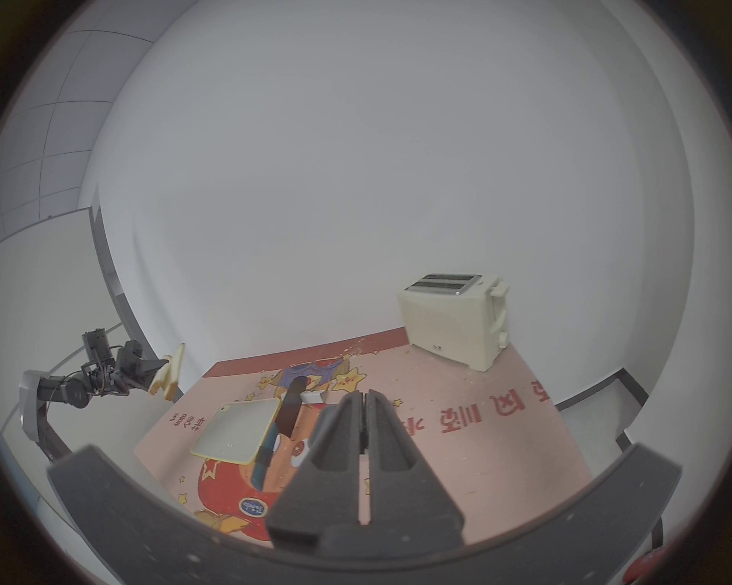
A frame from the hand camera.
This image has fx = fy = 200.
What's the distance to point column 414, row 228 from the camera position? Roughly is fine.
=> Approximately 49 cm.
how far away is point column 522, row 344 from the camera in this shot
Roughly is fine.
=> Approximately 54 cm.
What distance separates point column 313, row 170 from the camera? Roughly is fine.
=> Approximately 47 cm.
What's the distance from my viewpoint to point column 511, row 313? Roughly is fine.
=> Approximately 51 cm.
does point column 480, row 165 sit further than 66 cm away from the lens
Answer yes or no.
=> No.
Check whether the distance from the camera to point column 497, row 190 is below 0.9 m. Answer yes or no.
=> Yes.
